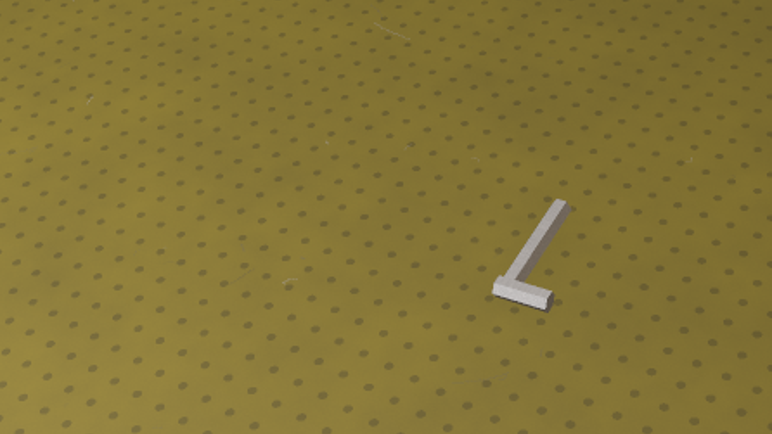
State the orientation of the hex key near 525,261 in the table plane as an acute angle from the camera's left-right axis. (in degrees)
60°

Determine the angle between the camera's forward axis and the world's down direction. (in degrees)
48°

